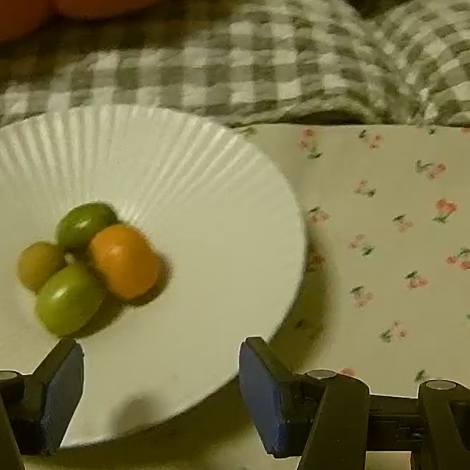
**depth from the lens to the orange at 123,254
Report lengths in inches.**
Roughly 10 inches

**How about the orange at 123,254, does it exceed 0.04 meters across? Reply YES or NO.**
NO

